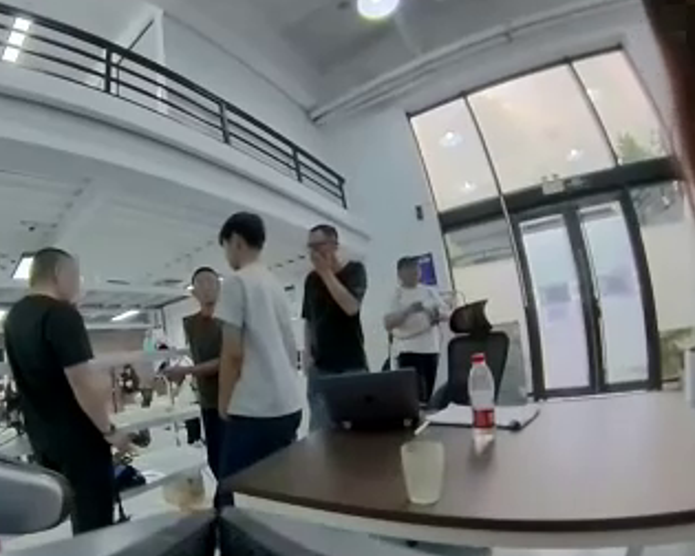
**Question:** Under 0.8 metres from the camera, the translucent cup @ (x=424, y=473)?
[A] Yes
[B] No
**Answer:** A

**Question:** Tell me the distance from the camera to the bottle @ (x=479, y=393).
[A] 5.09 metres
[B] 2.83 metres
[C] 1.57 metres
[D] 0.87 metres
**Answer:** D

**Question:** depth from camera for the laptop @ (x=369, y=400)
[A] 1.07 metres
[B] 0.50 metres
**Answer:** A

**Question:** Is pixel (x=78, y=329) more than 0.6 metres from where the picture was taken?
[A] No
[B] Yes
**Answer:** B

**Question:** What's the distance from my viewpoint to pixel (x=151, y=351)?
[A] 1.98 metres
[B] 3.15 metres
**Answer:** A

